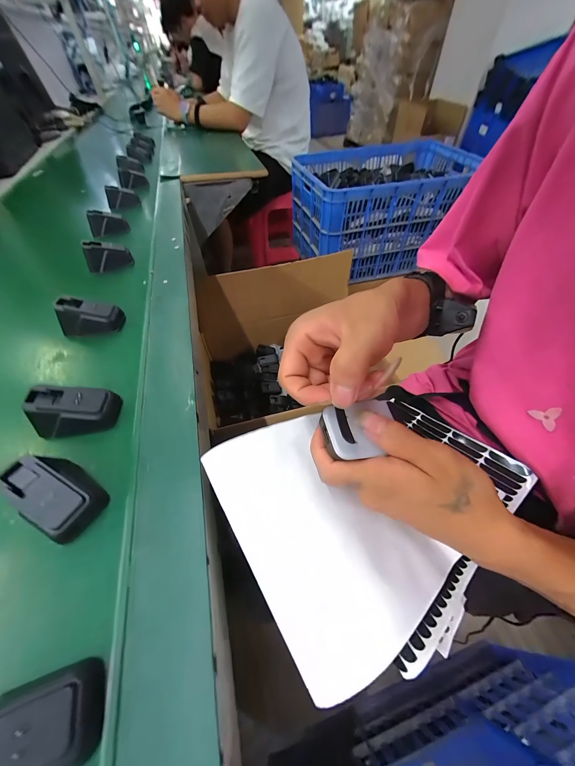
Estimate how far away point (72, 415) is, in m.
0.231
